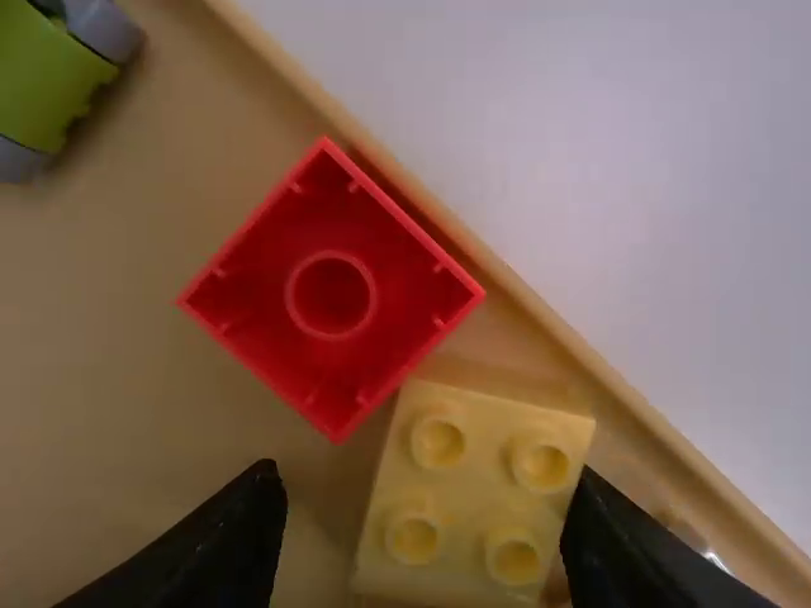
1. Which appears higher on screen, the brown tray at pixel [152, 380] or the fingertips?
the brown tray at pixel [152, 380]
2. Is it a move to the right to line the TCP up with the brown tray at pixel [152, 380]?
no
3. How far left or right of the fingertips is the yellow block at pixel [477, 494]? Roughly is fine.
right: 0.01 meters
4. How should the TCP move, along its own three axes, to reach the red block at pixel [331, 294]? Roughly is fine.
left: 0.01 meters, then up: 0.04 meters, then forward: 0.00 meters
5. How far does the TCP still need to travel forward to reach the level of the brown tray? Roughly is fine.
0.01 meters
